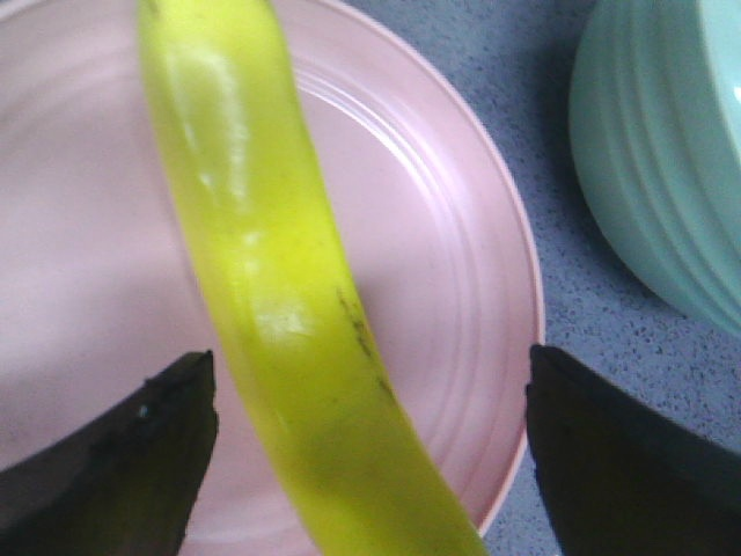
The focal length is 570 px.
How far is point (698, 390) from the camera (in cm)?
26.7
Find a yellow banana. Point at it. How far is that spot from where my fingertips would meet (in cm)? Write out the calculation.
Where the fingertips would meet: at (369, 416), depth ≈ 11.6 cm
Yellow banana: at (368, 495), depth ≈ 14.1 cm
Forward = object depth - fingertip depth = 14.1 - 11.6 = 2.5 cm
Right of the fingertips ≈ 0.0 cm
Down from the fingertips ≈ 2.6 cm
Straight-line distance = sqrt(forward^2 + right^2 + down^2) = sqrt(2.5^2 + 0.0^2 + 2.6^2) = 3.6 cm
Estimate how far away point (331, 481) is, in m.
0.141
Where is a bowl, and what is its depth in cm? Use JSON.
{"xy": [654, 103], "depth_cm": 16.9}
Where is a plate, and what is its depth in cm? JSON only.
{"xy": [101, 306], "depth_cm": 16.0}
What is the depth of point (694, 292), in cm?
19.0
